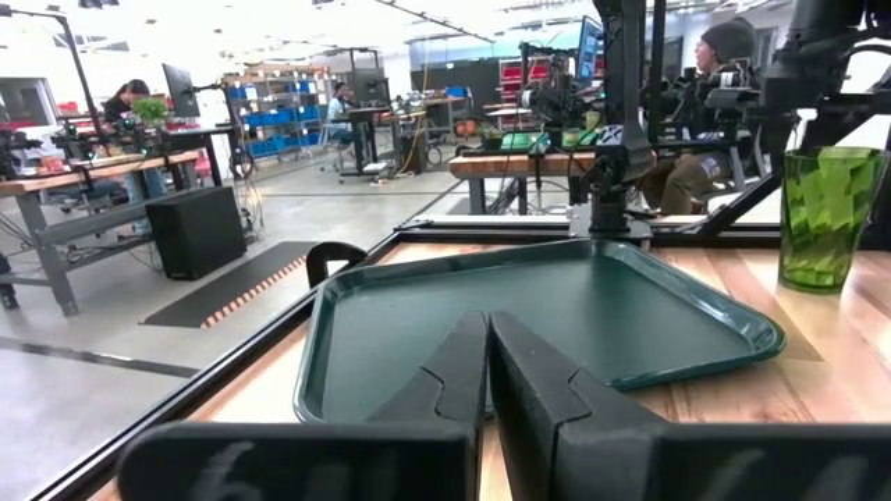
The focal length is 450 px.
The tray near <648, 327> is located 422 millimeters from the end effector's fingertips.
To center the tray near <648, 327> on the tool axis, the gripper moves 200 millimeters right and 180 millimeters down.
